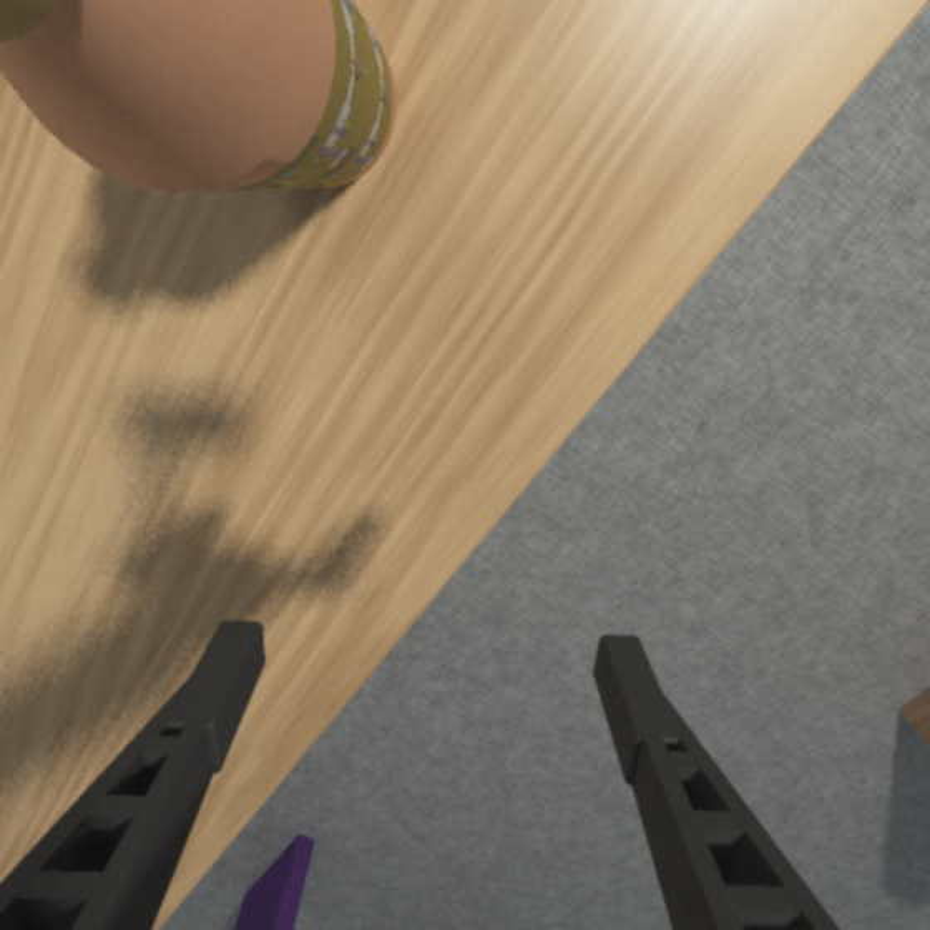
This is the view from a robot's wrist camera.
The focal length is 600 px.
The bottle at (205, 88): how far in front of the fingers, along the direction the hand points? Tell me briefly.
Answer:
About 2.9 centimeters along the axis.
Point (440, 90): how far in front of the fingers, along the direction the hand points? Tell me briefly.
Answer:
About 19.2 centimeters along the axis.
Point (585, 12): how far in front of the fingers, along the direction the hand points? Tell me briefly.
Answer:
About 18.9 centimeters along the axis.
